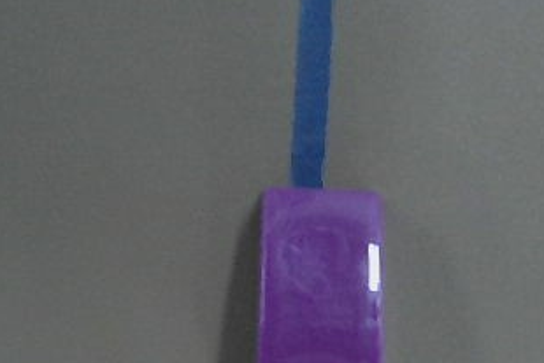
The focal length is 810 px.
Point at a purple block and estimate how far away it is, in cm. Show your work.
Location: (322, 235)
Opposite edges: (261, 291), (382, 295)
Size in pixels = sqrt((382 - 261)**2 + (295 - 291)**2) = 121 px
Physical size ~ 3.1 cm
Depth = focal length * physical size / size in pixels = 810 * 3.1 / 121 = 20.8 cm
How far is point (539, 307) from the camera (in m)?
0.233
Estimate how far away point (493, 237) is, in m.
0.233
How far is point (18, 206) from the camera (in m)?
0.237
